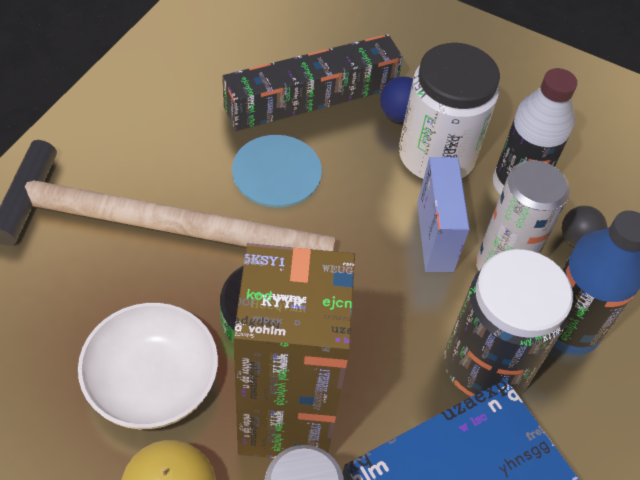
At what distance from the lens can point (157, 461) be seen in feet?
2.11

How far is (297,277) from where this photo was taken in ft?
1.88

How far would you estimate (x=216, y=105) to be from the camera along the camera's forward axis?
93.3 cm

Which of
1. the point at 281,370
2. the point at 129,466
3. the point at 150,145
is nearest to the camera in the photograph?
the point at 281,370

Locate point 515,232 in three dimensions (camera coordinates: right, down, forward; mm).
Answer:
(169, -7, 751)

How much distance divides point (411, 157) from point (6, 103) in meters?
1.39

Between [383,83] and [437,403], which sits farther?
[383,83]

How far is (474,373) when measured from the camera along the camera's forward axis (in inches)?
28.43

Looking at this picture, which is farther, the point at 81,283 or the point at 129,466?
the point at 81,283

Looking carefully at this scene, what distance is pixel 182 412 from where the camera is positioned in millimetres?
718

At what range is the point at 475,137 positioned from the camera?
2.751 feet

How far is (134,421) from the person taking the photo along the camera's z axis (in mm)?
714

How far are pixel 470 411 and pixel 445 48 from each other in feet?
1.14

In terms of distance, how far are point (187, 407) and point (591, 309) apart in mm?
348

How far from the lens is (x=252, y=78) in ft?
2.92

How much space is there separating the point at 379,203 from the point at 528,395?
0.786 feet

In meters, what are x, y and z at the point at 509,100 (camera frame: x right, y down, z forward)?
(0.211, -0.155, 0.966)
